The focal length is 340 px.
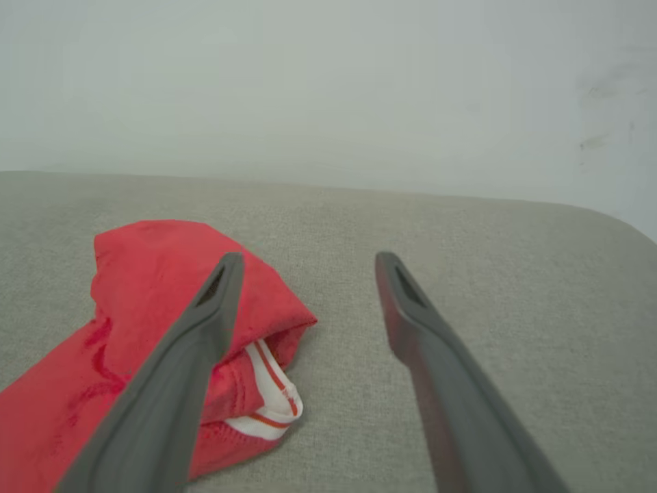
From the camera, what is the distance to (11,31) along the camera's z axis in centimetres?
53.5

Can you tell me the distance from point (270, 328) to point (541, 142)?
0.593 m

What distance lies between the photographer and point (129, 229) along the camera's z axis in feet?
0.744

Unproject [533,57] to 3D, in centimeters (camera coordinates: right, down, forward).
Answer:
(30.6, -28.3, 50.8)

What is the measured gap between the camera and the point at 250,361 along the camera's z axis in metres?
0.190

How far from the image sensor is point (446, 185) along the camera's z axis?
0.646 metres

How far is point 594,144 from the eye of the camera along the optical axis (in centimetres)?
57.5

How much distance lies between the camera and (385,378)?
9.42 inches

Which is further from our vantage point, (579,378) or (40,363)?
(579,378)

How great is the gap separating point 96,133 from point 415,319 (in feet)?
2.602

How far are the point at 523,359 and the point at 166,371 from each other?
0.266 meters

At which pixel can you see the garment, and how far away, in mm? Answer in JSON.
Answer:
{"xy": [142, 329], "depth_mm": 187}

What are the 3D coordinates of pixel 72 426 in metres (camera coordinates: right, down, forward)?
(-0.141, 0.100, 0.171)

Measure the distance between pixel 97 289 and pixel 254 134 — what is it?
47.0 cm

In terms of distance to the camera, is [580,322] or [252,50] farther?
[252,50]

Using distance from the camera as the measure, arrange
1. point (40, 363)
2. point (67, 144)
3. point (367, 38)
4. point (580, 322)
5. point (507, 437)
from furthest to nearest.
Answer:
1. point (67, 144)
2. point (367, 38)
3. point (580, 322)
4. point (40, 363)
5. point (507, 437)

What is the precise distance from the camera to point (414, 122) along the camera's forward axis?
1.908 ft

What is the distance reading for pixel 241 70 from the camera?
1.806ft
